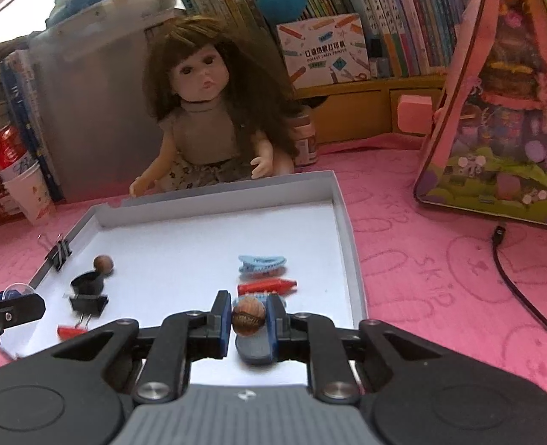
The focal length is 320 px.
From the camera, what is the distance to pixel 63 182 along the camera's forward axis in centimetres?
46.9

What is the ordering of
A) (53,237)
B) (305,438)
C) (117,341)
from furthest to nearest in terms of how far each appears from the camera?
(53,237) > (117,341) > (305,438)

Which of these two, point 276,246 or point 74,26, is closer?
point 276,246

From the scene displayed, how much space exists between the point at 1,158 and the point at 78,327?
34.5cm

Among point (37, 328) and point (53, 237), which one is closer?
point (37, 328)

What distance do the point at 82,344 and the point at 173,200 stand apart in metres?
0.291

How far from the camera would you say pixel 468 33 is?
0.661 ft

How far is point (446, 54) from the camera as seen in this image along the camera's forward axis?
400mm

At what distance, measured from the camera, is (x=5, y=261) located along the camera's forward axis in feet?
1.189

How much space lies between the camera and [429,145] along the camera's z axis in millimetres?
279

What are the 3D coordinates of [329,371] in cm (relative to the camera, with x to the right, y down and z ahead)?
(1.3, 3.3, 6.6)

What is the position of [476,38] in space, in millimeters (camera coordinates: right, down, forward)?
(165, -144, 183)

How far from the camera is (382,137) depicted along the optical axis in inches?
16.64

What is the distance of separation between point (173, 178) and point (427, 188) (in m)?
0.308

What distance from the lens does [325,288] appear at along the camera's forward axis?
0.239 metres

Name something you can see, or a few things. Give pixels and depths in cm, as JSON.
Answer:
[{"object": "brown nut", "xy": [248, 316], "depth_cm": 12.6}, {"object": "white tray", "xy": [345, 224], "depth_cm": 24.9}, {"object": "pink table cover", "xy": [435, 267], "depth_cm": 23.4}, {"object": "small white box", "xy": [323, 51], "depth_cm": 38.7}]

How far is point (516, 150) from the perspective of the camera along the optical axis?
0.225m

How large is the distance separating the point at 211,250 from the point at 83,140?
0.336 metres
